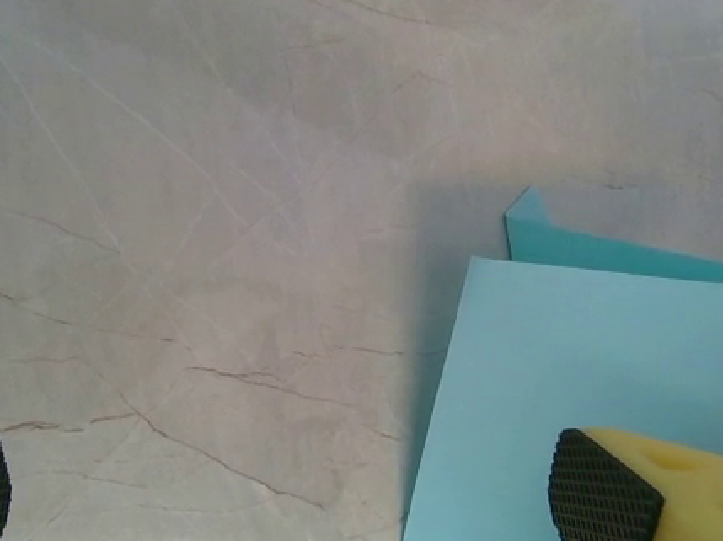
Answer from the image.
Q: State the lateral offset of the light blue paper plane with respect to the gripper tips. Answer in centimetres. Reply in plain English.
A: The lateral move that lines the hand up with the light blue paper plane is 8.7 cm right.
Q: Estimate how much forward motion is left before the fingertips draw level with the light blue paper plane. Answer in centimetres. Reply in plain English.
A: Along where the gripper points, the separation between its tips and the light blue paper plane is 7.9 cm.
